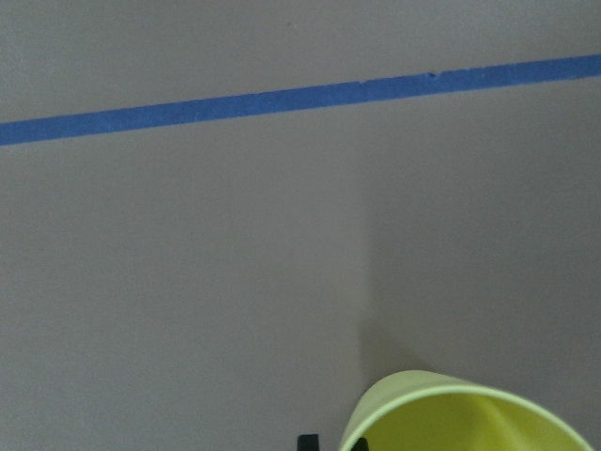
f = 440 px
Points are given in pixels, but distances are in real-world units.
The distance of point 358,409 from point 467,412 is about 2.1 in.
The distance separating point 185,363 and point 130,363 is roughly 0.9 in.
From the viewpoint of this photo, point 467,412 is 7.7 in away.
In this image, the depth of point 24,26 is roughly 7.5 in.
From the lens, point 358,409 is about 7.2 in away.
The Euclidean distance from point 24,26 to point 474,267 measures 8.9 in.
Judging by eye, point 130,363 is 7.5 in from the camera.
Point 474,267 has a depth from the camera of 7.6 in.
